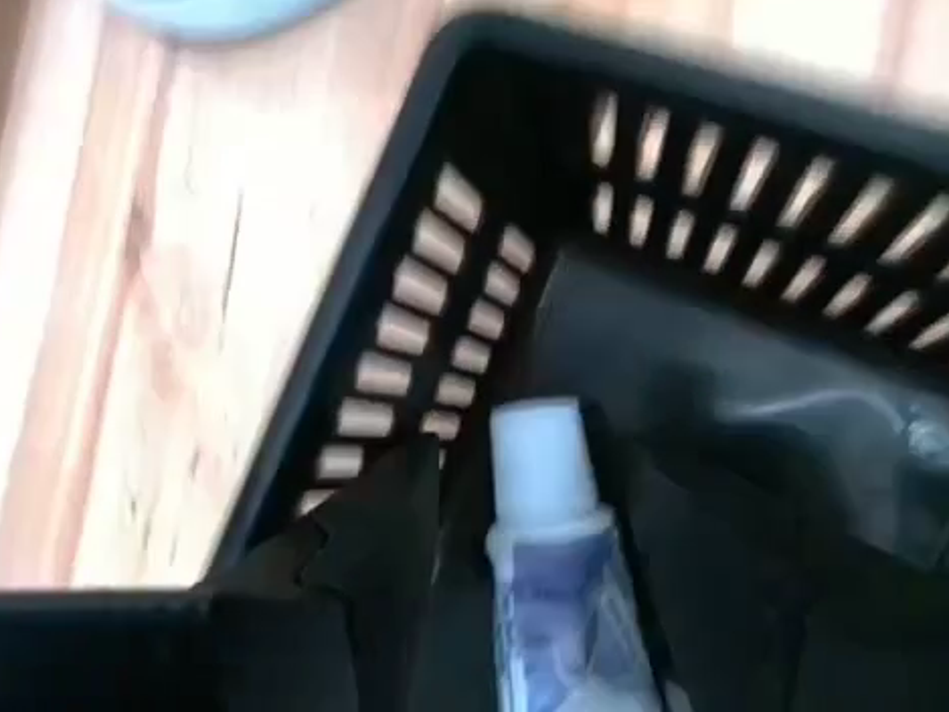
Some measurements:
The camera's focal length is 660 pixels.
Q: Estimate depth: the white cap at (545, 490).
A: 10.4 cm
